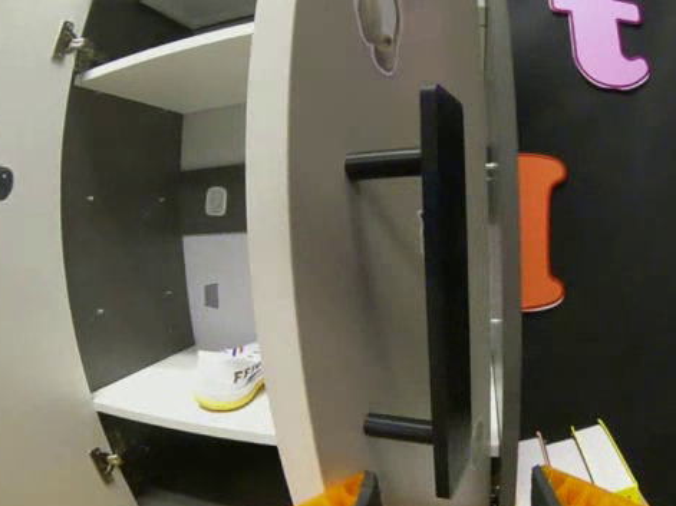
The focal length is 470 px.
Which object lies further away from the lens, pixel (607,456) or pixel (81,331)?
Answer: Pixel (81,331)
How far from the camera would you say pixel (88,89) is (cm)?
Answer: 53.6 cm
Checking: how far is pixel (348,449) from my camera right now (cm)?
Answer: 13.3 cm
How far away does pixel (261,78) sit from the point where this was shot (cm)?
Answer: 11.7 cm
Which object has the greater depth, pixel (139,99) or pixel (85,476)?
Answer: Pixel (139,99)
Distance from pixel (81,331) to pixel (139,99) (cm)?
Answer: 39.5 cm
